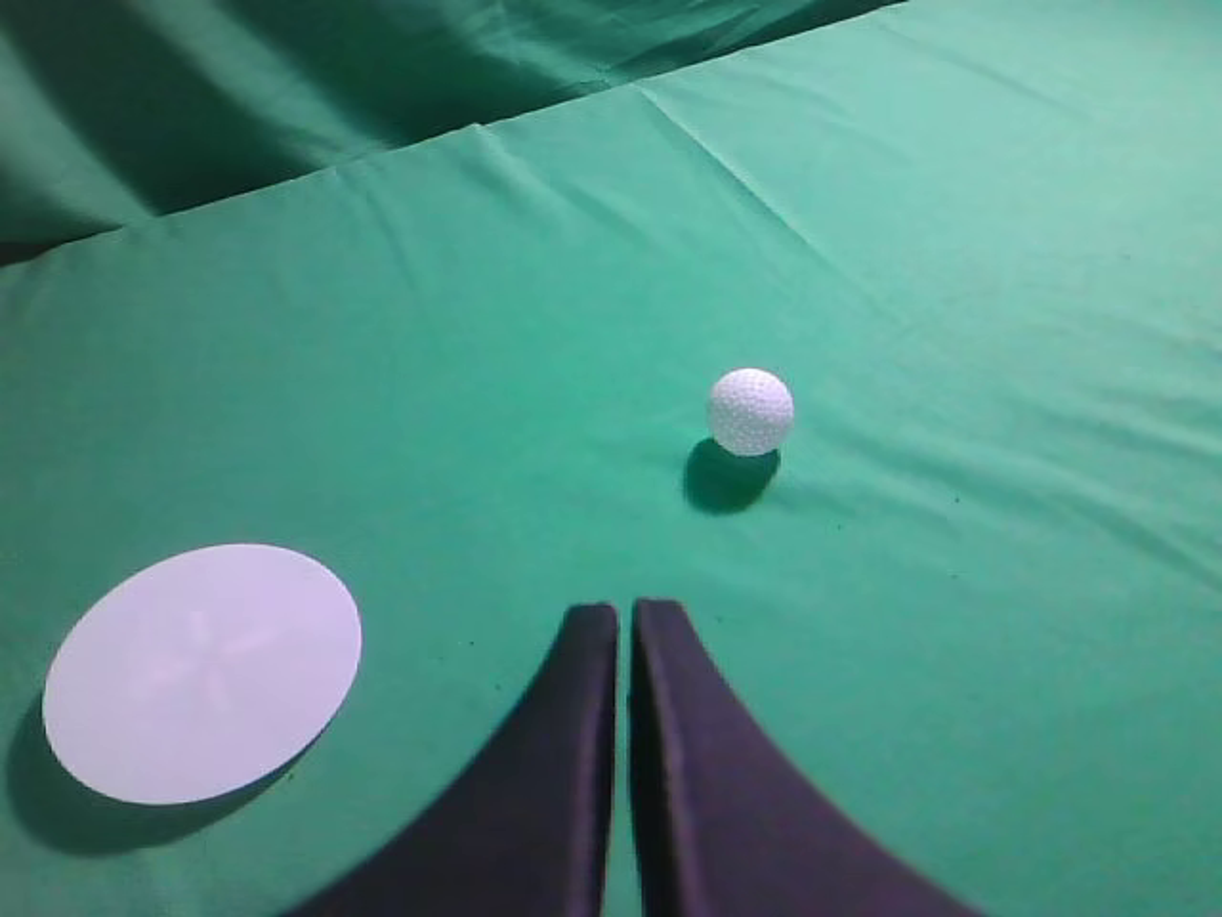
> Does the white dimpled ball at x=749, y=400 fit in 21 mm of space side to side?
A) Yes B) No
B)
